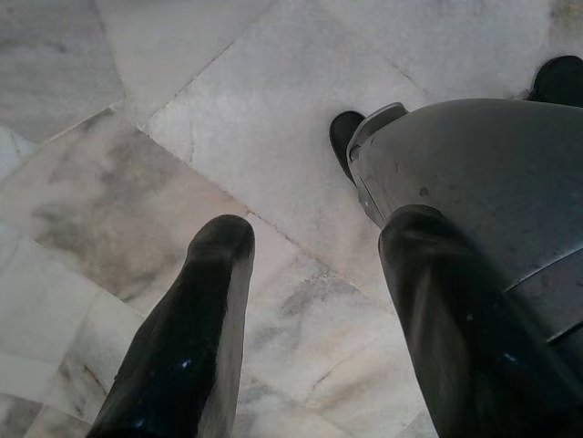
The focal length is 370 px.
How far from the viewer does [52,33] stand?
54.6 cm

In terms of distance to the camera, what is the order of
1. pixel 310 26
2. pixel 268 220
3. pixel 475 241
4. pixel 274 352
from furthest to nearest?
pixel 274 352
pixel 268 220
pixel 310 26
pixel 475 241

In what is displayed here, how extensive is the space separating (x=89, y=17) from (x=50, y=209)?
0.320 m

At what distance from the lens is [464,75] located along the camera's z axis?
1.754 ft

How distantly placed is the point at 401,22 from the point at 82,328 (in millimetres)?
761

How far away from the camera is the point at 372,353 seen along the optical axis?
66.9 centimetres

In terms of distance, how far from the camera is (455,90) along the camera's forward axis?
54.0cm

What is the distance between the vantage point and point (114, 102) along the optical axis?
57.1 centimetres

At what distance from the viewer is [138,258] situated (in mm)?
644

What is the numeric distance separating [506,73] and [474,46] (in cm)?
6.3

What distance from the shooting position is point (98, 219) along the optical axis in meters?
0.629

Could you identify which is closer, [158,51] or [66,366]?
[158,51]

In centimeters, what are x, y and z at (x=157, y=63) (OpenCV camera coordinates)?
(-20.9, -24.2, 55.1)

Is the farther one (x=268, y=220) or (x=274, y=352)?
(x=274, y=352)

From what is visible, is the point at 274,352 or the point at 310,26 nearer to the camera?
the point at 310,26

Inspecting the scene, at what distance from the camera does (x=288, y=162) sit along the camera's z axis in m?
0.583

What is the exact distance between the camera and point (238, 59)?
54.4cm

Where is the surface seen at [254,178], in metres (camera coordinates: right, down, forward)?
(-0.065, -0.072, 0.593)

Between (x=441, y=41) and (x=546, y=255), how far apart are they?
21.39 inches

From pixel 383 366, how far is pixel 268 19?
613 mm

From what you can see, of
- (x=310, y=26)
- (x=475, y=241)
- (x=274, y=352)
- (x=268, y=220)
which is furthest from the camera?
(x=274, y=352)

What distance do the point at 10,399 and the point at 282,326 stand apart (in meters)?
0.609

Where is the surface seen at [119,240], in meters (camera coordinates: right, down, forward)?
(-0.306, 0.030, 0.637)
